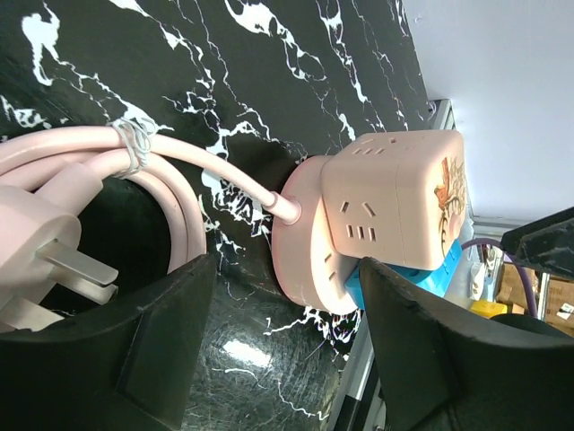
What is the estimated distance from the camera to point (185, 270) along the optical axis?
0.120 meters

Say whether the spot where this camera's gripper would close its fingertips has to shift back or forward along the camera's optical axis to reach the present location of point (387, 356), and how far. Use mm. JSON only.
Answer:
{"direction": "back", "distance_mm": 43}

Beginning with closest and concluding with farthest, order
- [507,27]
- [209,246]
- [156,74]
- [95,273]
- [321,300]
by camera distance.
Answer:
[95,273]
[156,74]
[209,246]
[321,300]
[507,27]

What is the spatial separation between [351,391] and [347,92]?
26.2cm

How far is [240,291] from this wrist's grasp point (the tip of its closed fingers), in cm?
4.9

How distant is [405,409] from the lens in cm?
9.0

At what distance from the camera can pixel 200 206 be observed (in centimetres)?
16.1

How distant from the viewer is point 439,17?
35.6 centimetres

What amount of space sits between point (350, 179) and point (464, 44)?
31.5cm

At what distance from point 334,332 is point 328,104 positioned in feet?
0.560

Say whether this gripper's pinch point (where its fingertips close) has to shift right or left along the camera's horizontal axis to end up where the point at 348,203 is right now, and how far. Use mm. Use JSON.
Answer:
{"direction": "right", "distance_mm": 31}

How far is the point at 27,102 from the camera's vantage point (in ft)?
0.349

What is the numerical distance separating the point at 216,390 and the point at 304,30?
209mm

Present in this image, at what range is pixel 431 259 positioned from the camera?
6.32 inches

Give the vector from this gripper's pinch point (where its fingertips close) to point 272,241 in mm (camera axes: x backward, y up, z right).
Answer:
(-48, 6, -7)

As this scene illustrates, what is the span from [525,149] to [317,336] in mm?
420

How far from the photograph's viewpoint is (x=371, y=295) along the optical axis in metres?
0.125

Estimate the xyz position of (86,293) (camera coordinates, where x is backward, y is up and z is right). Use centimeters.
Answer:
(-10.2, -2.2, -5.9)

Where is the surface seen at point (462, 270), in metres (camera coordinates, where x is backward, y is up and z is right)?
(-0.607, -0.091, 0.304)

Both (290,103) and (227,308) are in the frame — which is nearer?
(227,308)

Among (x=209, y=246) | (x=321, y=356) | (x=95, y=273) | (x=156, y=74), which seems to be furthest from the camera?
(x=321, y=356)

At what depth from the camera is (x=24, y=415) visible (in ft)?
0.162

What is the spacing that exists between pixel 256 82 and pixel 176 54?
4.8cm

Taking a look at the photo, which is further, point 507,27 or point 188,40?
point 507,27

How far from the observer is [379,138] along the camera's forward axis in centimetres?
18.3

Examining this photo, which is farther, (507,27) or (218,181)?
(507,27)

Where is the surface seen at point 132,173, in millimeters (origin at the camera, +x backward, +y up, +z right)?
(-124, 16, -55)
